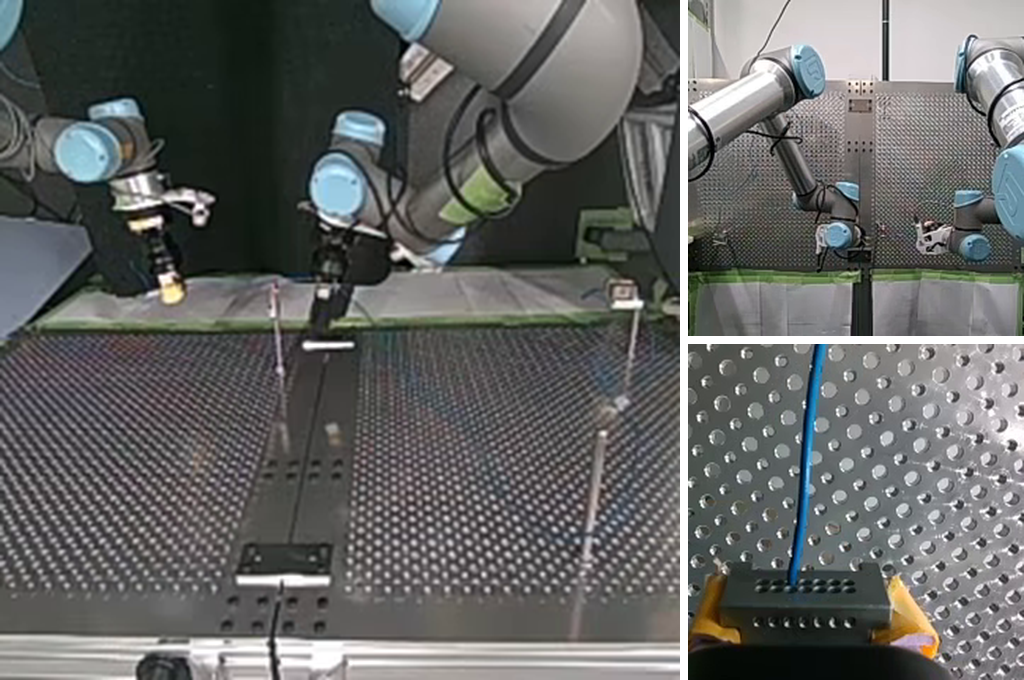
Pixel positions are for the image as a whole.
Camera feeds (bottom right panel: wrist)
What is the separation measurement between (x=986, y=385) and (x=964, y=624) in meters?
0.148

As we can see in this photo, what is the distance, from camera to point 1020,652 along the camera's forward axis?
0.324 m

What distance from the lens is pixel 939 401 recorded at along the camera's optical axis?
284 millimetres

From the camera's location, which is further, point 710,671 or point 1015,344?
point 1015,344

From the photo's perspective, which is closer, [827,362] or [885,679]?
[885,679]

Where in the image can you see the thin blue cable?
[803,472]

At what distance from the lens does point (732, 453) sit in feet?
0.929

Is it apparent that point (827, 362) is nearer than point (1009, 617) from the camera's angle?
Yes

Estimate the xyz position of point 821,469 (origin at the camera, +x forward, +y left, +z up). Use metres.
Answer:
(0.287, 0.021, 0.026)

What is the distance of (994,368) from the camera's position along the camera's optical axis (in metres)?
0.287

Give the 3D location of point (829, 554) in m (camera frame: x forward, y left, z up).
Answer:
(0.301, 0.017, -0.027)

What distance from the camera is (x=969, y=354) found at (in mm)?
280

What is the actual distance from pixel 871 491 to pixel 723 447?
0.307ft

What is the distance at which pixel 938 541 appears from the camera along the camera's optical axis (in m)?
0.303

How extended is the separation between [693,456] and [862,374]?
0.111 meters

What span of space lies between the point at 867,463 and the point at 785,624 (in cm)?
18.5

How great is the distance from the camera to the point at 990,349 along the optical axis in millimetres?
280

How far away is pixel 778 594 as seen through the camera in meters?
0.117
